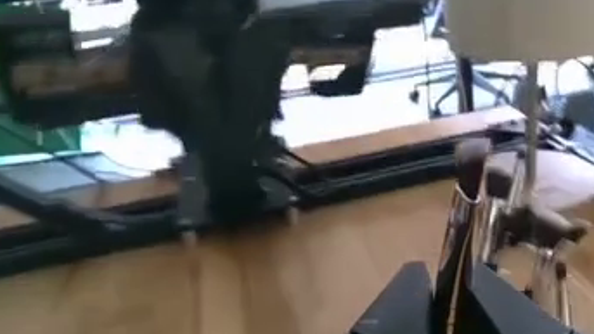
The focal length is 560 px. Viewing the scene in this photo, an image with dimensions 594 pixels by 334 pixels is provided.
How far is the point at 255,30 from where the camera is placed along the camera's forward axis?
0.938 ft

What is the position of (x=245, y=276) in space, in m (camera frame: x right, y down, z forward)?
(-0.044, 0.099, 0.522)

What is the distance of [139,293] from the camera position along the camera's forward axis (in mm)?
527

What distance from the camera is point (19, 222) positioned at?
2.159ft

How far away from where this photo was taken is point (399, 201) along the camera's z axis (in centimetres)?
59.9

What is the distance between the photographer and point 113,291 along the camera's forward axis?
537mm

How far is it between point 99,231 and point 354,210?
254mm

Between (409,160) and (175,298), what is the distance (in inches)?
12.04

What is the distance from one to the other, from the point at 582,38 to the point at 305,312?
0.306m

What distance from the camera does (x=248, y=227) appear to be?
1.972 ft

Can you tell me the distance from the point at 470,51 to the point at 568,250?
0.198 metres

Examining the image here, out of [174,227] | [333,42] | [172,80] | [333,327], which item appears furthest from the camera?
[174,227]

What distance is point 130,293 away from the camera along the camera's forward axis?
52.9 cm

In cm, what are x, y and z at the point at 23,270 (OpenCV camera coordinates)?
(-26.2, 10.2, 59.6)

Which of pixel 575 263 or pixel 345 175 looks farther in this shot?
pixel 345 175

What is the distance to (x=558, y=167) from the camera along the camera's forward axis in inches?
21.29

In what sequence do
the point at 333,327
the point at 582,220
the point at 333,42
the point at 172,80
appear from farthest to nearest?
the point at 582,220 → the point at 333,327 → the point at 333,42 → the point at 172,80

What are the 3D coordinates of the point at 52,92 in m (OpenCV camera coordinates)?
(-0.113, -0.035, 0.292)

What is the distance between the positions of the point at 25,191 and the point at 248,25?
373 mm

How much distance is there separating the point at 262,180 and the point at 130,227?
138 mm

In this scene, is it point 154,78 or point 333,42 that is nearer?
point 154,78

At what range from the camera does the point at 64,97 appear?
0.962 ft

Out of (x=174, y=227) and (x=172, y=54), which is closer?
(x=172, y=54)
